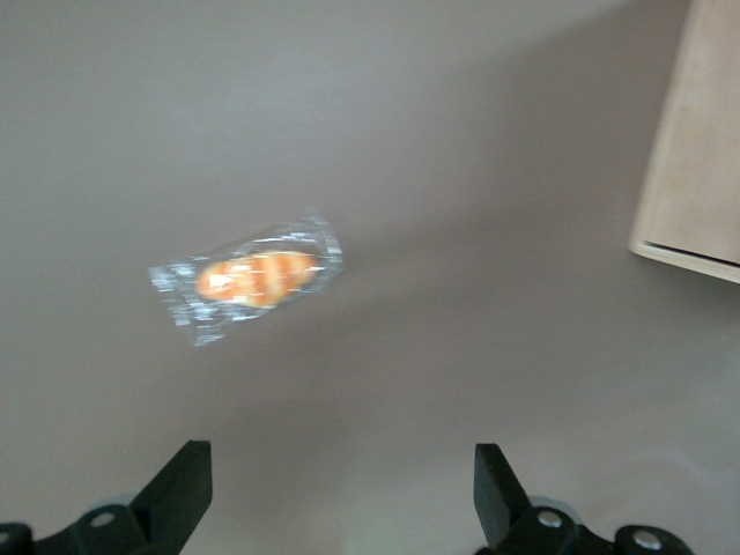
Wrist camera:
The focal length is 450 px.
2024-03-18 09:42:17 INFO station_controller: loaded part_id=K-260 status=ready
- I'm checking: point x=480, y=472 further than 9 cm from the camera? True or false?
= True.
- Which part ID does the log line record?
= The log line records part ID K-260.
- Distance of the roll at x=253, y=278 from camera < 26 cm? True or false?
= False.
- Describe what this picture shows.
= A slightly blurry view from above shows an orange-and-cream, bread-like item in a clear wrapper on a plain greyish surface, with two black gripper fingers at the bottom and the corner of a light wooden object at the upper right.
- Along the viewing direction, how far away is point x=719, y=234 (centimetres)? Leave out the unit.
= 47.5
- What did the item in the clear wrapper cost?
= I can't tell its price from the photo.
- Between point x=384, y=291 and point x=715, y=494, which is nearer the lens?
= point x=384, y=291
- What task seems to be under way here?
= Probably picking up the wrapped item
